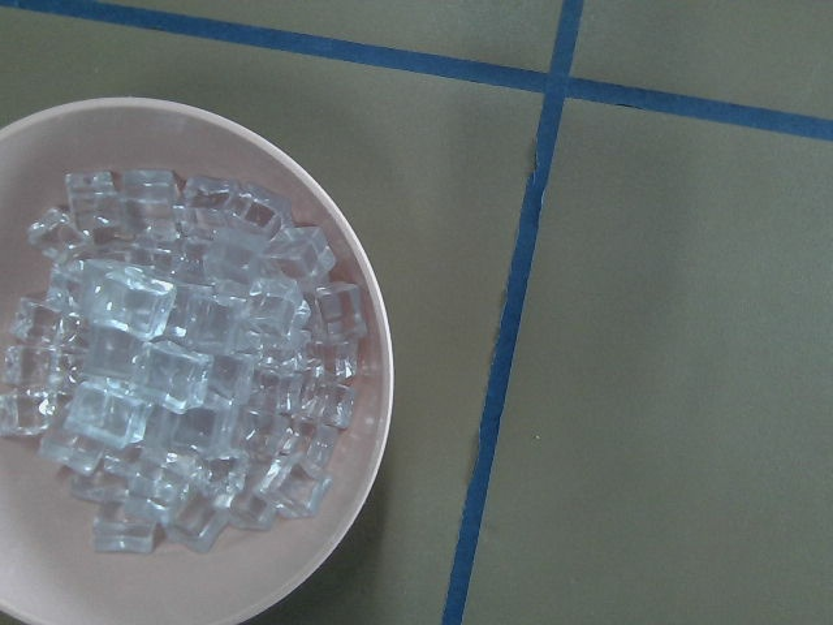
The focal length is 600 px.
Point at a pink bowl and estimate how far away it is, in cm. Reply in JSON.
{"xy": [56, 580], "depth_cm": 25.0}
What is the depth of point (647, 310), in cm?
30.3
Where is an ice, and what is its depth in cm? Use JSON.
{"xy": [108, 416], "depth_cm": 27.0}
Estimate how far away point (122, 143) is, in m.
0.248
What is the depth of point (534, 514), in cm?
30.9
